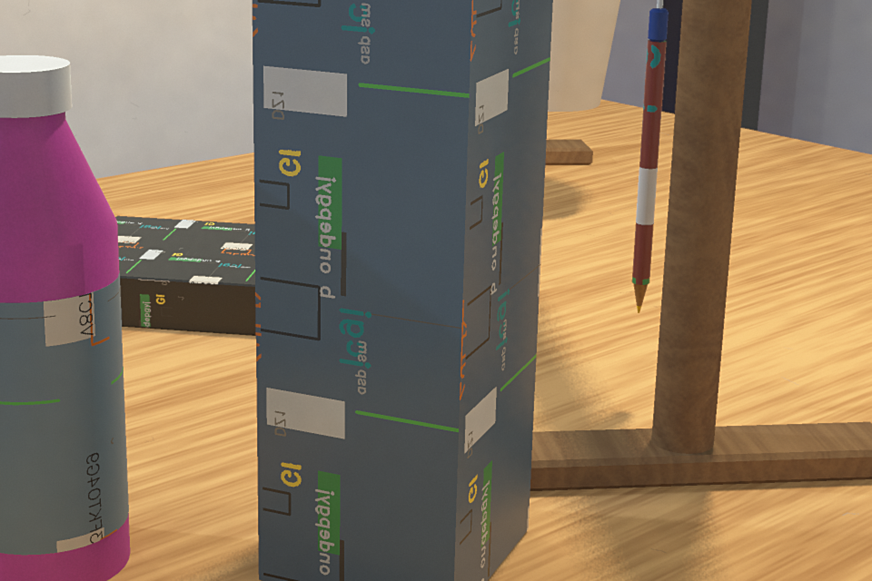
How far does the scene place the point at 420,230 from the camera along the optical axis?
43.8 centimetres

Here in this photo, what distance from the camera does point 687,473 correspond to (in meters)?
0.57

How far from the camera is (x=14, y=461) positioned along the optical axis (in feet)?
1.53

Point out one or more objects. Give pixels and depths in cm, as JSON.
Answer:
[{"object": "pen", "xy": [649, 152], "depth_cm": 61.1}]

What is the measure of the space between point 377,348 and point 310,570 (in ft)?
0.26

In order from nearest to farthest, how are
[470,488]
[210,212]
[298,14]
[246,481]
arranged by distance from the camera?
[298,14] → [470,488] → [246,481] → [210,212]

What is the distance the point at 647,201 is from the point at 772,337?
0.15m

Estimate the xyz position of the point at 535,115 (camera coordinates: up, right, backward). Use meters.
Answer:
(0.053, 0.030, -0.477)

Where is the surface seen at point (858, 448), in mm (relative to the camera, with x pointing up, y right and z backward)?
(-58, 156, -577)

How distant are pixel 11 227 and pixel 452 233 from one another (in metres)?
0.13

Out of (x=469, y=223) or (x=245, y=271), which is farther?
(x=245, y=271)

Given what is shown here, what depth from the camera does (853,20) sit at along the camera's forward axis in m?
3.28

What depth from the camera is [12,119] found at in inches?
17.66

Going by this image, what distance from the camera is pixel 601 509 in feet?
1.80

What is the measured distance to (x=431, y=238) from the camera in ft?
1.44

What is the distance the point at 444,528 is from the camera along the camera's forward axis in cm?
46.2

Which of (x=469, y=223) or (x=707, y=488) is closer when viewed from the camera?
(x=469, y=223)

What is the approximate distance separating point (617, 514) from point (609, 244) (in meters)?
0.34
